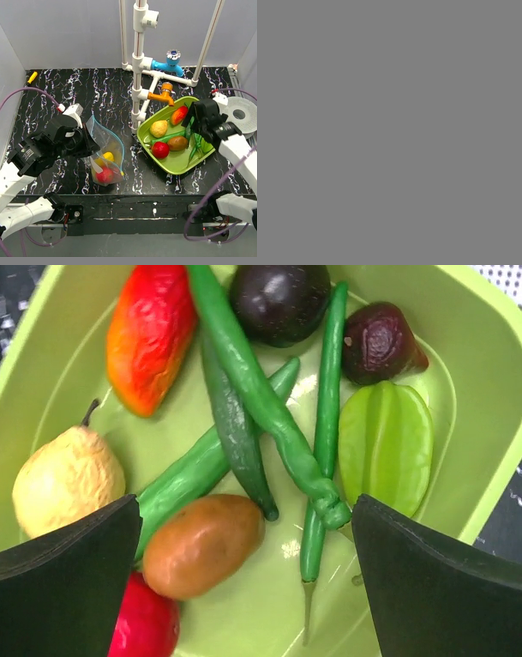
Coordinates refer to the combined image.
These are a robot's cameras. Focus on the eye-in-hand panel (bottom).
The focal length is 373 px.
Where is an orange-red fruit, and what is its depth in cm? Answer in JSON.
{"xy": [151, 326], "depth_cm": 24.0}
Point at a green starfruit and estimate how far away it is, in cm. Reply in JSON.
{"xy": [386, 447], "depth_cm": 22.4}
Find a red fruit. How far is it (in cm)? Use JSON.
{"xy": [145, 623], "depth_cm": 24.7}
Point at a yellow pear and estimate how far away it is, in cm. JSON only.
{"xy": [68, 481], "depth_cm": 23.8}
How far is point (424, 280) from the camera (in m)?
0.196
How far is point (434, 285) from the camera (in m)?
0.196
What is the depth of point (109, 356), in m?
0.249
